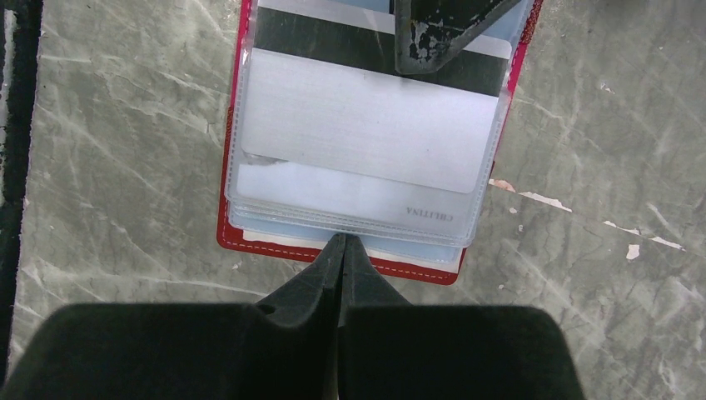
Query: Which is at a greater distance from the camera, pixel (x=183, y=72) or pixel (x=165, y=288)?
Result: pixel (x=165, y=288)
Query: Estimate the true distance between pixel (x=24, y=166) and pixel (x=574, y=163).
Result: roughly 223 mm
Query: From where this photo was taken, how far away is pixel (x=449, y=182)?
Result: roughly 133 mm
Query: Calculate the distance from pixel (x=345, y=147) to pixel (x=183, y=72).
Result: roughly 68 mm
